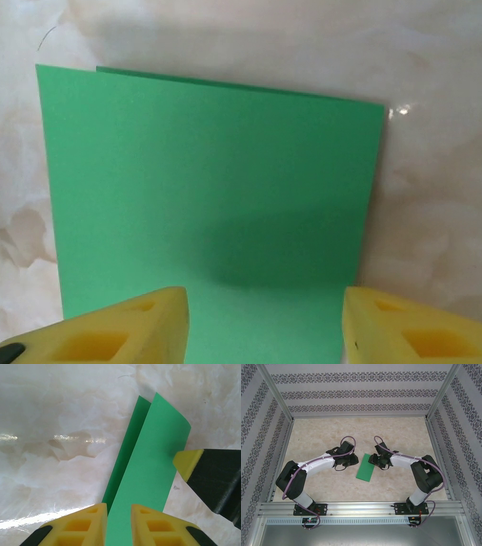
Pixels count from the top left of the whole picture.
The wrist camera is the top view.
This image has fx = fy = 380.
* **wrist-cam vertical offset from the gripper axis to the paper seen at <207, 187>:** up by 1.9 centimetres
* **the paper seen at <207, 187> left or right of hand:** left
